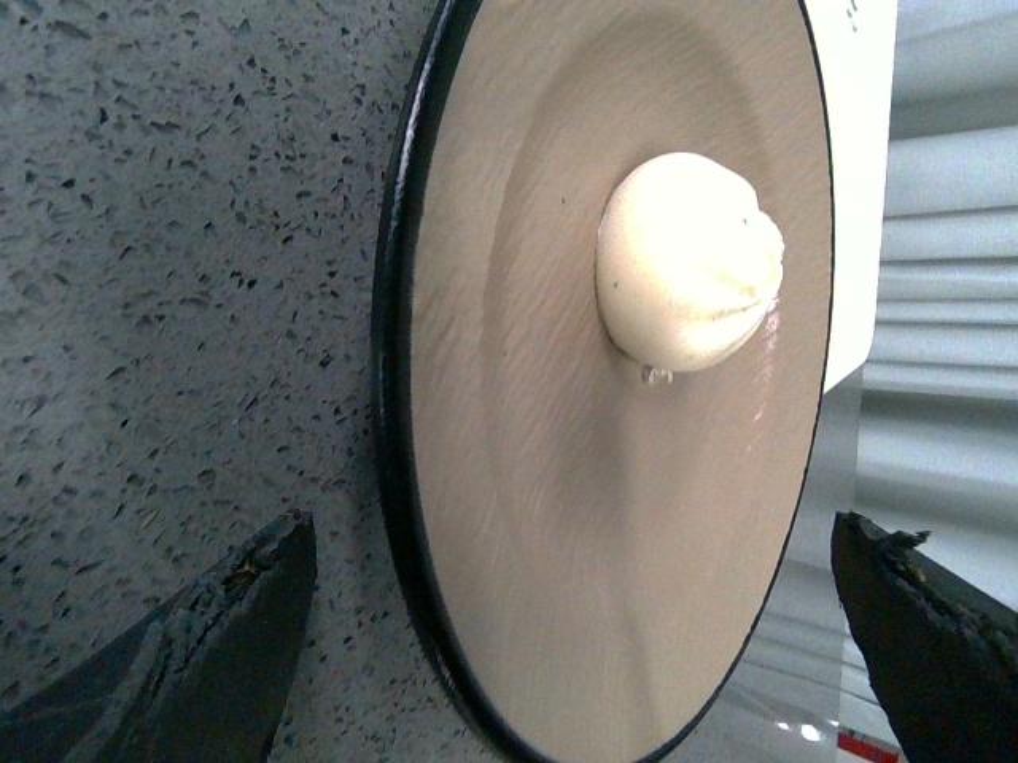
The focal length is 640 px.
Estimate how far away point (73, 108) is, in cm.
9.3
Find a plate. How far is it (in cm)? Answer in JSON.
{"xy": [543, 526], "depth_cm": 15.0}
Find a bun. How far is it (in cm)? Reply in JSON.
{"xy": [689, 263], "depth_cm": 14.6}
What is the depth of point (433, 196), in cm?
8.7
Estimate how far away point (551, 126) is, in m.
0.134
